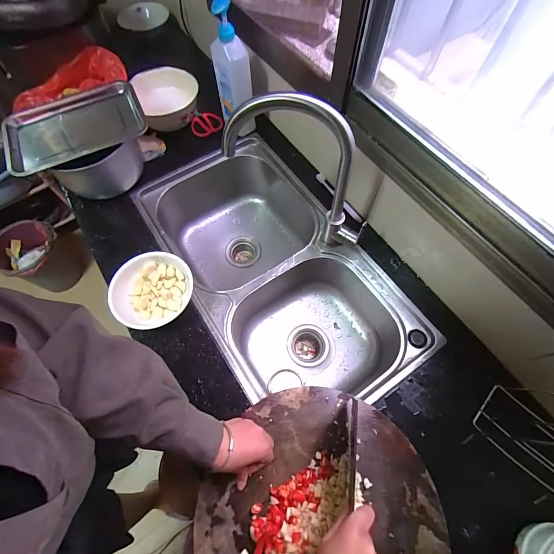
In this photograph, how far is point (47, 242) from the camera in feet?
4.418

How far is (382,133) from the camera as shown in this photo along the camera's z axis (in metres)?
0.562

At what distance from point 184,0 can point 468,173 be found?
1.246 meters

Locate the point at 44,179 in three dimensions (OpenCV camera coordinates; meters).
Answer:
(-1.003, -0.422, 1.308)

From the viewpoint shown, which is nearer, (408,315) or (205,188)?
(408,315)

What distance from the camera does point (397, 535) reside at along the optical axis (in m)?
0.453

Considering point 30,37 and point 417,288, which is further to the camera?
point 30,37

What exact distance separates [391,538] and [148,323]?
0.554 m

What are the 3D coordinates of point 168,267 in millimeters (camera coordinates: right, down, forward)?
(-237, -20, 664)

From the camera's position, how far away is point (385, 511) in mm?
463

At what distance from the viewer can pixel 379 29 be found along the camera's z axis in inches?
19.29

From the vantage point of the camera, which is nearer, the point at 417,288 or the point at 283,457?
the point at 283,457

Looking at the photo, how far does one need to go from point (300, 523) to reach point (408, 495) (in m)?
0.176

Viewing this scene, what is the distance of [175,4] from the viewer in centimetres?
115.9

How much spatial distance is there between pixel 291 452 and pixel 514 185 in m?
0.661

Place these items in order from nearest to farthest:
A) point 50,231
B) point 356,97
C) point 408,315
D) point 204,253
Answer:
point 356,97, point 408,315, point 204,253, point 50,231

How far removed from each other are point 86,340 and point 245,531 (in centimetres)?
37.5

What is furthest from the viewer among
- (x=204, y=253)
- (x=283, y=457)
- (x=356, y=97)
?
(x=204, y=253)

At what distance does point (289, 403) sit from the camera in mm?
536

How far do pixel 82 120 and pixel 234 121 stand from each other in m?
0.507

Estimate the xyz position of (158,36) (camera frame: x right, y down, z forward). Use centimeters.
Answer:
(-42.8, -87.0, 109.3)

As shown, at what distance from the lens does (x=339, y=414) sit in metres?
0.526

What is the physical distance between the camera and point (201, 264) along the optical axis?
91.0 centimetres
